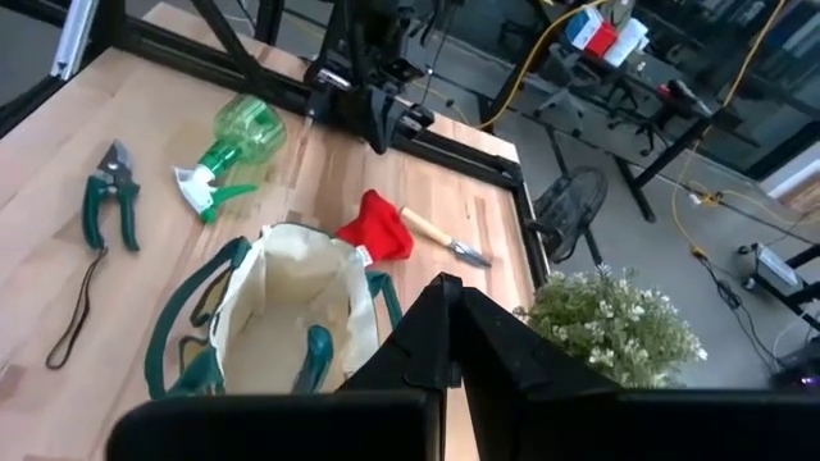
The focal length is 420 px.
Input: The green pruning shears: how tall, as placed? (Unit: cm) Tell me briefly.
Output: Its top is 1.7 cm up.
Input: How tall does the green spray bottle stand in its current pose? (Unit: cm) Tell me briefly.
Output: It stands 8.0 cm high.
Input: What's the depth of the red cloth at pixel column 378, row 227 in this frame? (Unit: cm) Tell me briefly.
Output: Close to 55.1 cm.
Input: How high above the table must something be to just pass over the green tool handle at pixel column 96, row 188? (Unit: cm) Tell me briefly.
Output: It reaches 1.7 cm.
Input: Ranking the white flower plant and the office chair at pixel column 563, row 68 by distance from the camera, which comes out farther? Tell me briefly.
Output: The farther one is the office chair.
